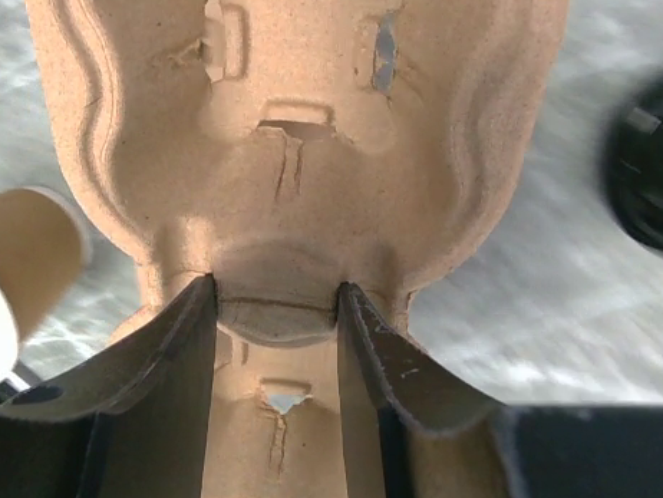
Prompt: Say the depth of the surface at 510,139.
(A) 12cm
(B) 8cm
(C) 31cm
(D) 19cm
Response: (A)

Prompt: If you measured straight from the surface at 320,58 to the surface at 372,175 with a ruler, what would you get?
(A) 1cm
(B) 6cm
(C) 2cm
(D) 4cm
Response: (D)

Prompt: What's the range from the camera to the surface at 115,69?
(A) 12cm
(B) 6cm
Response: (A)

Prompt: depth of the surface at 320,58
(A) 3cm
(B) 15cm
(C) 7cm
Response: (B)

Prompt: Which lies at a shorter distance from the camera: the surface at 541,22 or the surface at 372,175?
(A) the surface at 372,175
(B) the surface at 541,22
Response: (B)

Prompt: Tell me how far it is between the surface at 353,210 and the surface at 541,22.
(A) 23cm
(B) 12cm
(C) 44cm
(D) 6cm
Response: (D)

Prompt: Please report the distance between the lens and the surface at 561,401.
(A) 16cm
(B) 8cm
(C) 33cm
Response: (C)

